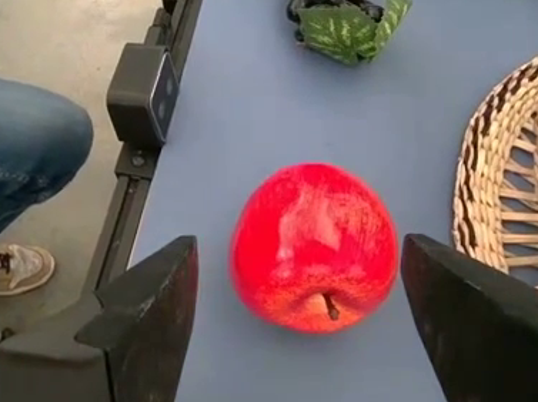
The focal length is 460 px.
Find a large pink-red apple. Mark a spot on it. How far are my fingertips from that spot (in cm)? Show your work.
Where the fingertips would meet: at (299, 251), depth ≈ 10.9 cm
Large pink-red apple: at (314, 248), depth ≈ 19.1 cm
Forward = object depth - fingertip depth = 19.1 - 10.9 = 8.2 cm
Right of the fingertips ≈ 1.4 cm
Down from the fingertips ≈ 1.3 cm
Straight-line distance = sqrt(forward^2 + right^2 + down^2) = sqrt(8.2^2 + 1.4^2 + 1.3^2) = 8.4 cm
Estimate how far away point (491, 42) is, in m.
0.354
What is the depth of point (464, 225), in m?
0.275
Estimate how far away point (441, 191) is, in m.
0.291
